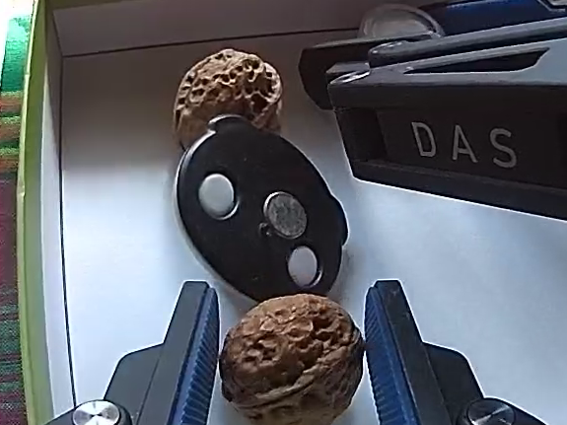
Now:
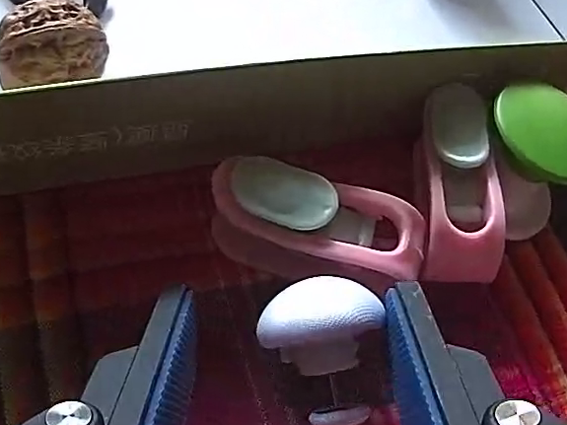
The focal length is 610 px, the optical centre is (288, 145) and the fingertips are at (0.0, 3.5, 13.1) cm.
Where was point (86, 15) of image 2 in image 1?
[339, 325]
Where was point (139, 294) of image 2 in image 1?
out of view
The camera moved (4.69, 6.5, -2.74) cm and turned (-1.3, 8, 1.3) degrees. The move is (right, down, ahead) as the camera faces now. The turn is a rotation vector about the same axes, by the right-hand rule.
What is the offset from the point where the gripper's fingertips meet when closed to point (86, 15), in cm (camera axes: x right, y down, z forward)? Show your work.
Match in image 1: (339, 325)
Lens distortion: large, but it mostly cancels out here
Corrected for the turn = (339, 325) rotated by (1.3, -8, -1.3) degrees = (258, 309)
Parallax in y = 309 − 15 = 294 px
Pixels from centre = 309 − 145 = 164 px
Depth = (focal length × move down − pixels from centre × move ahead) / parallax = (610 × 6.5 − 164 × (-2.74)) / 294 = (3965 − (-449.36)) / 294 = 4414.36 / 294 = 15.0 cm
Right of the camera ≈ -5.3 cm
Down from the camera ≈ -3.4 cm
From the fingertips = (right, down, depth) − fingertips = (-5.3, -3.4, 15.0) − (0.0, 3.5, 13.1) = (-5.3, -6.9, 1.9) cm
Is that point where the fingertips would close? no
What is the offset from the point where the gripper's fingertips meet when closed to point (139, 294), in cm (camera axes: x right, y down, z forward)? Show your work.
Match in image 1: out of view, so can't triangulate
Depth by eye ≈ 12.7 cm
Right of the camera = (x − centre x) × depth / focal length = (139 − 288) × 12.7 / 610 = -3.1 cm
Down from the camera = (y − centre y) × depth / focal length = (294 − 145) × 12.7 / 610 = 3.1 cm
From the fingertips = (right, down, depth) − fingertips = (-3.1, 3.1, 12.7) − (0.0, 3.5, 13.1) = (-3.1, -0.4, -0.4) cm
Is that point where the fingertips would close? maybe
